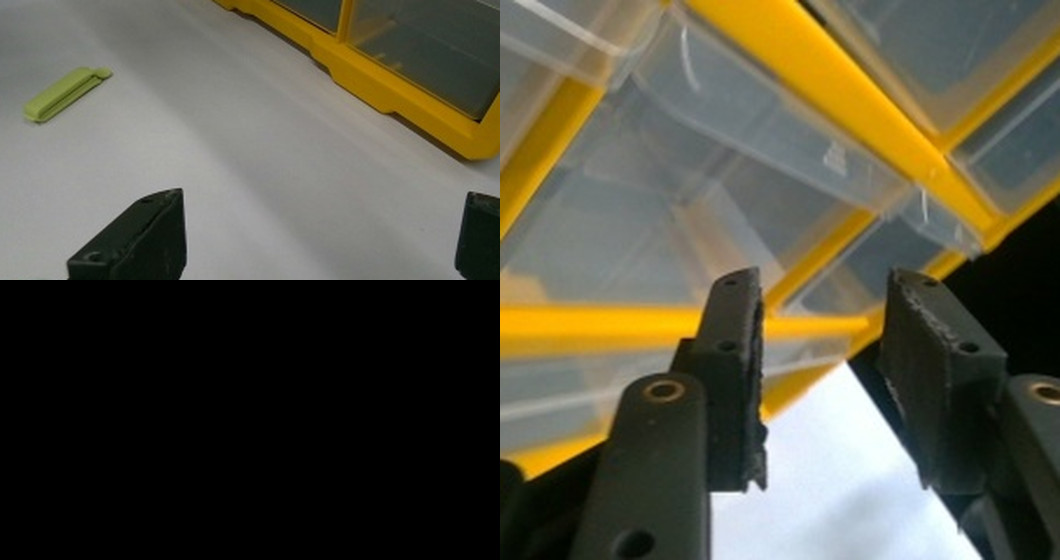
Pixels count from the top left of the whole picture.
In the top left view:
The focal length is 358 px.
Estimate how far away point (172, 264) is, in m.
0.084
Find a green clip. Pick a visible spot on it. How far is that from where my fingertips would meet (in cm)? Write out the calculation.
Where the fingertips would meet: at (314, 202), depth ≈ 11.2 cm
Green clip: at (66, 95), depth ≈ 24.3 cm
Ahead = object depth − fingertip depth = 24.3 − 11.2 = 13.1 cm
Right of the fingertips ≈ -16.0 cm
Down from the fingertips ≈ -6.5 cm
Distance = √(ahead² + right² + down²) = √(13.1² + (-16.0)² + (-6.5)²) = 21.7 cm
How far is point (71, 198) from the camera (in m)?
0.201
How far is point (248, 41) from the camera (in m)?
0.309
